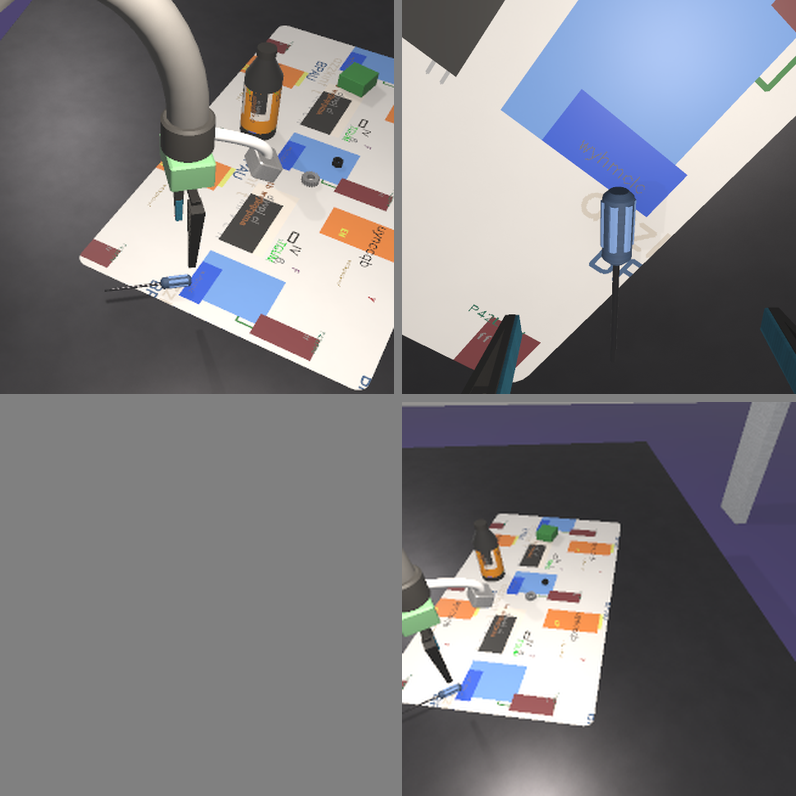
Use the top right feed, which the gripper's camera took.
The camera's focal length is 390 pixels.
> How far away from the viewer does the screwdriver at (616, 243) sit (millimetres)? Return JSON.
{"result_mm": 190}
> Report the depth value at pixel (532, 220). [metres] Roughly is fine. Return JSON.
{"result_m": 0.20}
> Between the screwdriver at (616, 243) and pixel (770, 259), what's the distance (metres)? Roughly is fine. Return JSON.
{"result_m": 0.09}
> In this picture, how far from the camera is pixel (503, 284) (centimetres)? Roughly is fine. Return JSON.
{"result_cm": 22}
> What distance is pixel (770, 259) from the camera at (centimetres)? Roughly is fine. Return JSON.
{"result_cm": 22}
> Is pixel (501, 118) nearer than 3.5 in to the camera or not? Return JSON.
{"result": false}
